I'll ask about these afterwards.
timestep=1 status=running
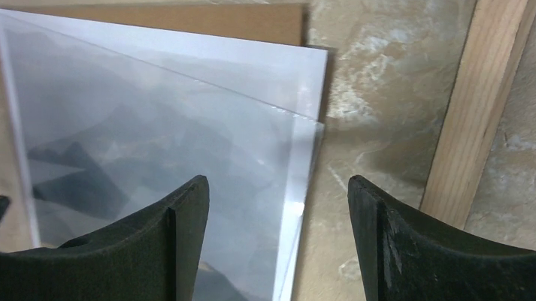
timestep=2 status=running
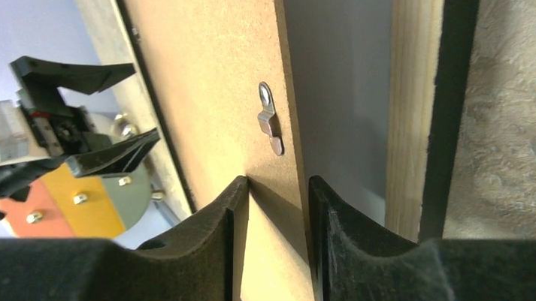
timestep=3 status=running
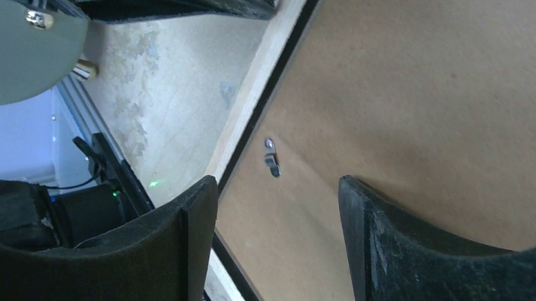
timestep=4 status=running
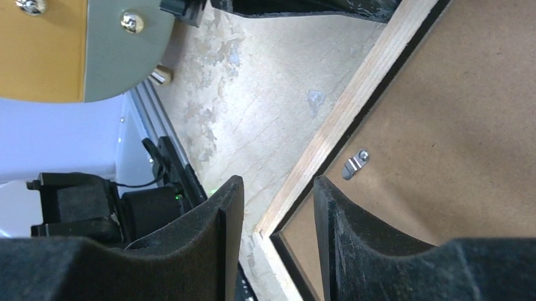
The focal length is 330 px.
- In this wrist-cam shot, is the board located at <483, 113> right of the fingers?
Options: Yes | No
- Yes
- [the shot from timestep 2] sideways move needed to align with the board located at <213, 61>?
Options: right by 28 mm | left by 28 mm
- left by 28 mm
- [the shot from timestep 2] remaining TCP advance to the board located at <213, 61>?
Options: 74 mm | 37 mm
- 37 mm
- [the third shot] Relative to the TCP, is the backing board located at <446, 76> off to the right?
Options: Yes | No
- Yes
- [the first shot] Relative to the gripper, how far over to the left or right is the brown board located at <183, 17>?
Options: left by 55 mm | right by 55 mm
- left by 55 mm
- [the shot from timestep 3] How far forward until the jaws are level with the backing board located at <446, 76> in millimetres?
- 12 mm.
